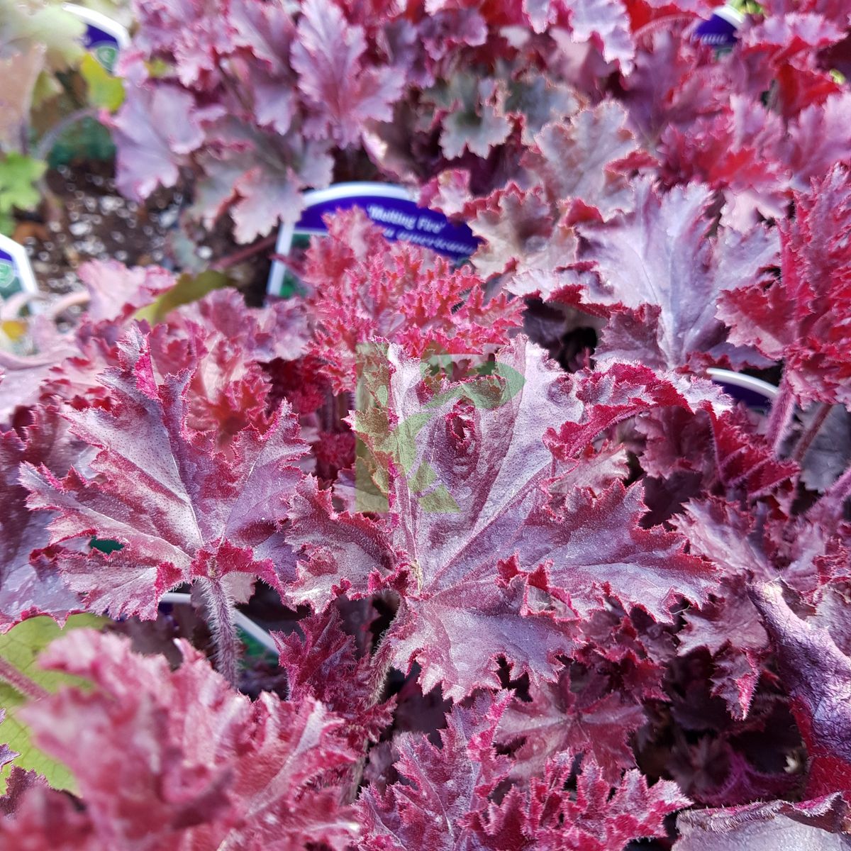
What's the range from the camera to the leaf stem at <222, 628>? A rough figure will do. Tell me briefly.
=> The depth of the leaf stem at <222, 628> is 26 cm.
What's the distance from my viewpoint to the hairy stem at <375, 695>? A rough figure will do. Use a full sentence.
=> The hairy stem at <375, 695> appears at a camera distance of 26 cm.
What distance is the blue plastic plant tag at <381, 213> from the camera at? A rough figure will do. Use a full sentence.
=> From where the picture was taken, the blue plastic plant tag at <381, 213> is about 36 cm away.
which one is more distant the green leaf at <183, 293> or the spot at pixel <722, 477>
Use a full sentence.
=> In this photo, of the green leaf at <183, 293> and the spot at pixel <722, 477>, the more distant one is the green leaf at <183, 293>.
